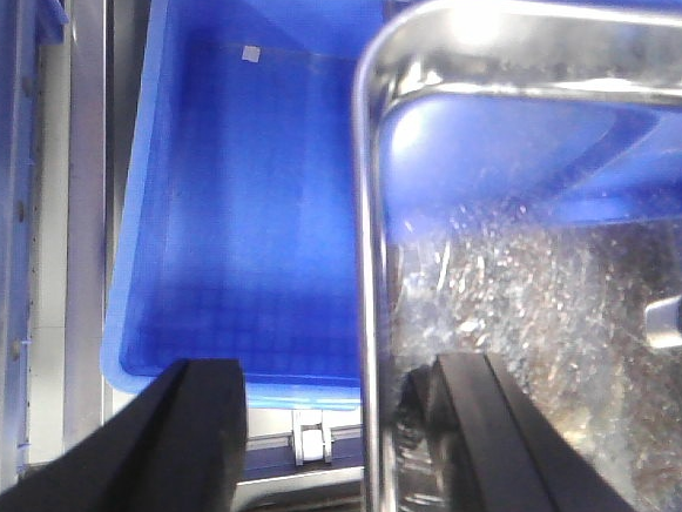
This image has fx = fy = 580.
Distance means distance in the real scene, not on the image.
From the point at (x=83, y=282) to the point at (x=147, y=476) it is 54.3 cm.
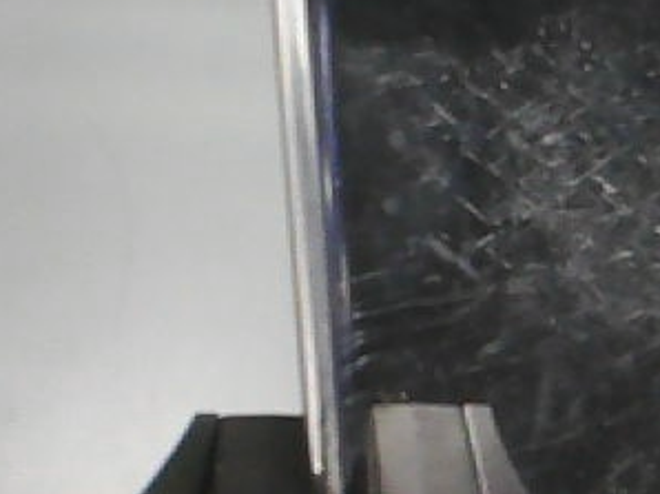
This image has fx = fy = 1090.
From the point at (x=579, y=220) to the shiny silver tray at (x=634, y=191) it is 1.2 cm.
